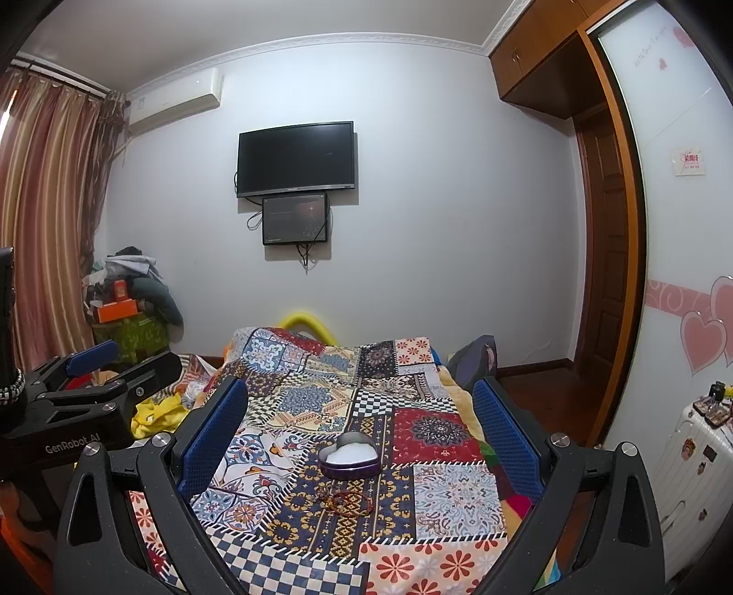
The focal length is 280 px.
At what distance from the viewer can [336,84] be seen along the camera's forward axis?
145.6cm

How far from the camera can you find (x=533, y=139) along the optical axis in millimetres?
1509

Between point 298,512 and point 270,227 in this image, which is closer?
point 298,512

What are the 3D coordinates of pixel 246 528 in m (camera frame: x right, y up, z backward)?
(-0.137, -0.279, -0.245)

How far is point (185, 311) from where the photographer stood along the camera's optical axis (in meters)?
1.739

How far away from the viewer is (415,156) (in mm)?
1560

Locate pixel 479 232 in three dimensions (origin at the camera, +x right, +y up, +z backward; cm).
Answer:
(78.2, 44.8, -165.1)

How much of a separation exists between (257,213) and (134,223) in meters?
1.082

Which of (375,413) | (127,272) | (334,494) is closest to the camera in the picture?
(334,494)

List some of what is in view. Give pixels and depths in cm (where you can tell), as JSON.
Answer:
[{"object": "bedspread", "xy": [458, 499], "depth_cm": 30.1}, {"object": "white suitcase", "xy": [687, 462]}]

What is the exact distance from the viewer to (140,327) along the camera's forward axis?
141.5 cm

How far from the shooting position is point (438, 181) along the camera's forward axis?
1591mm

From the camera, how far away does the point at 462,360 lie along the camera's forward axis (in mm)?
1617

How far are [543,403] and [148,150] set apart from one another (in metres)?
3.369

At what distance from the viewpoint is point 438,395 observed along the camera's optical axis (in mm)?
715

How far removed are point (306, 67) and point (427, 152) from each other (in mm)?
1049

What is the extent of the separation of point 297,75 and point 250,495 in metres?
2.155

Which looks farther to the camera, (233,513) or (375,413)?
(375,413)
